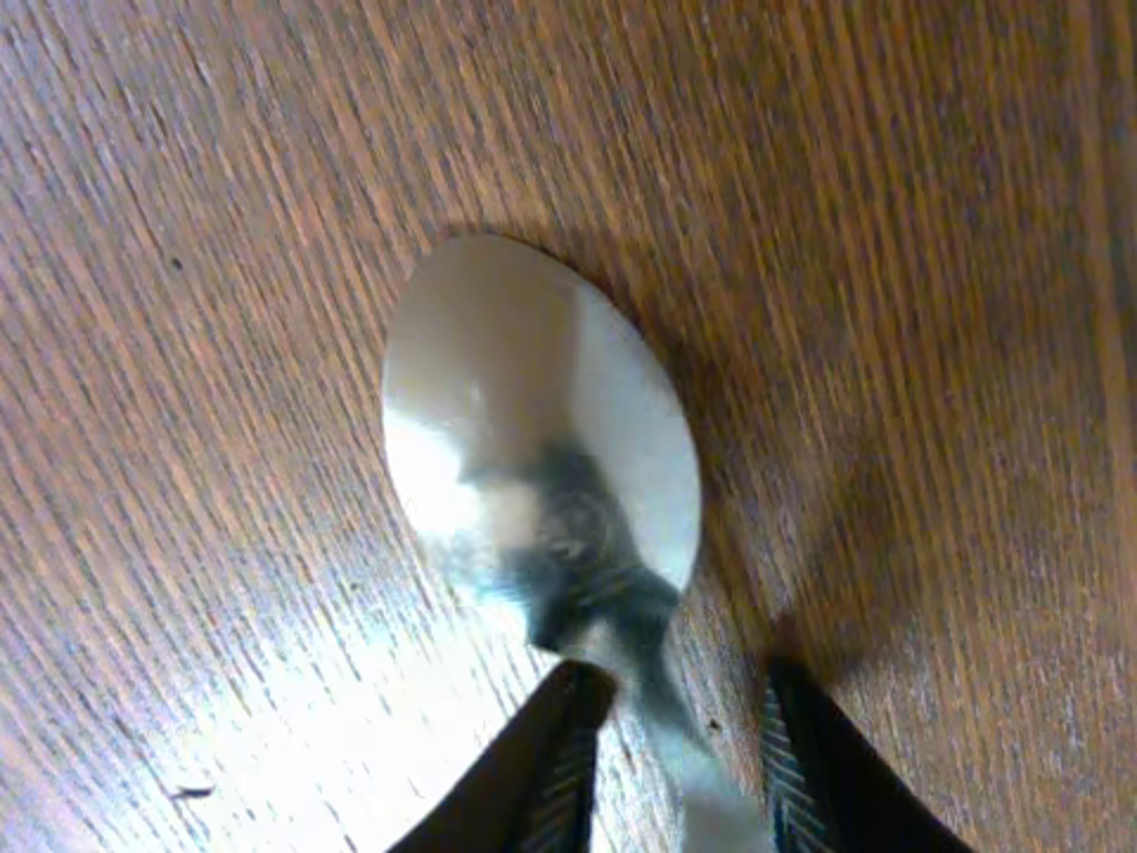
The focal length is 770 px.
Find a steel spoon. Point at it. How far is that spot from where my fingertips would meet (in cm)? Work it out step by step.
Where the fingertips would meet: pixel (676, 700), depth ≈ 9.5 cm
Steel spoon: pixel (545, 484), depth ≈ 8.3 cm
Forward = object depth - fingertip depth = 8.3 - 9.5 = -1.2 cm
Right of the fingertips ≈ -1.4 cm
Down from the fingertips ≈ -2.8 cm
Distance = √(forward² + right² + down²) = √((-1.2)² + (-1.4)² + (-2.8)²) = 3.4 cm
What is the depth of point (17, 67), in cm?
7.2
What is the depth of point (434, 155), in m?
0.074
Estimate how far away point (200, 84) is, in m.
0.072
